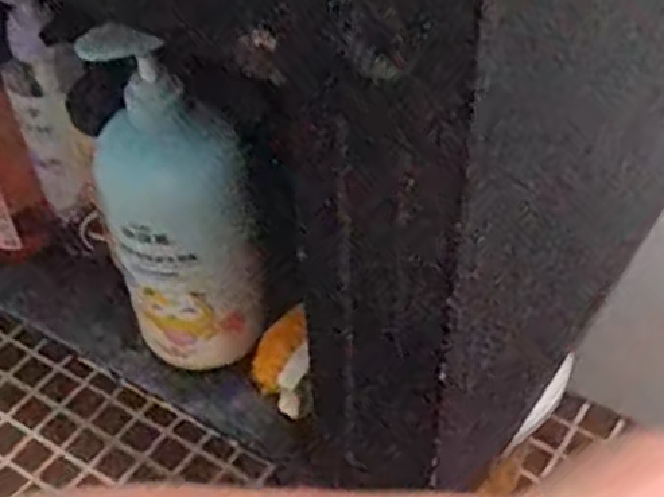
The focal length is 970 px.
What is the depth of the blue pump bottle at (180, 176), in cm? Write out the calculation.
Edges: (141, 31), (197, 373)
Actual span ≈ 22.6 cm
Span in pixels = √((197 − 141)² + (373 − 31)²) = 347 px
Depth = focal length × actual span ÷ span in pixels = 970 × 22.6 ÷ 347 = 63.2 cm
